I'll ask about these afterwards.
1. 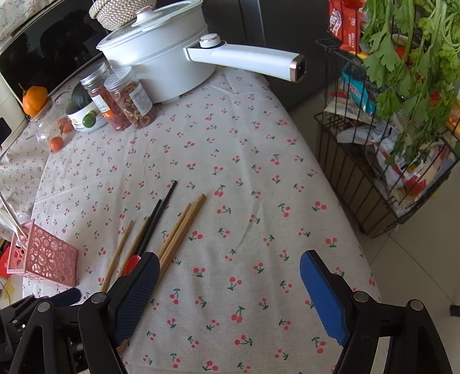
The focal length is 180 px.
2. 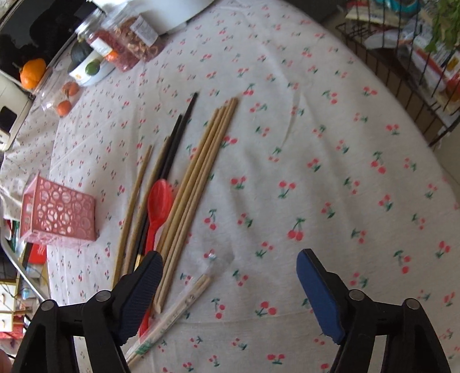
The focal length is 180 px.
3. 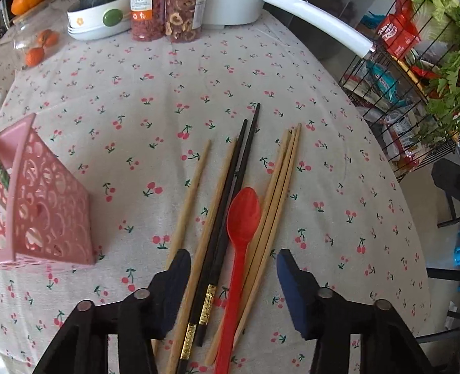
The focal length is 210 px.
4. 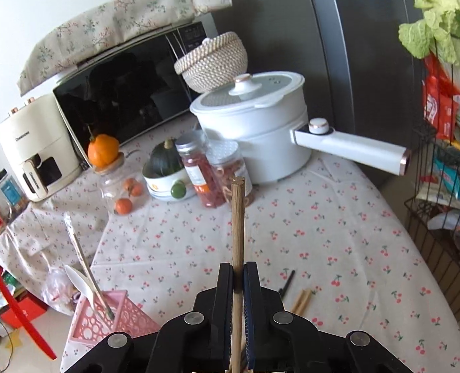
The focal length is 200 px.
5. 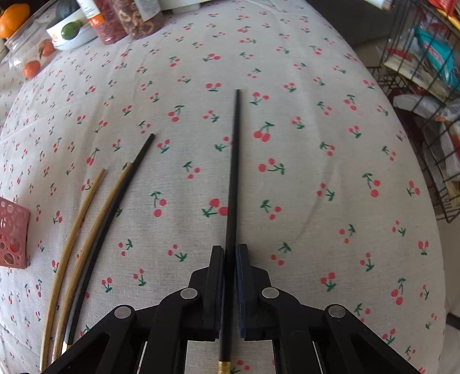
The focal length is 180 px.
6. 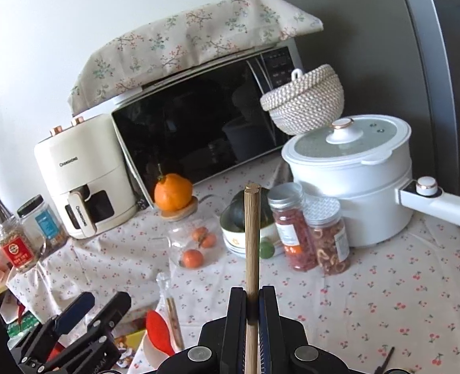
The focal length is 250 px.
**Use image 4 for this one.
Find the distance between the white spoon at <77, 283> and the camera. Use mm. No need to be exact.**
about 251 mm

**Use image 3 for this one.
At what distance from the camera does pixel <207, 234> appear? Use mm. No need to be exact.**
about 158 mm

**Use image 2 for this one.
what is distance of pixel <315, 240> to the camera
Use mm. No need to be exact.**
about 146 mm

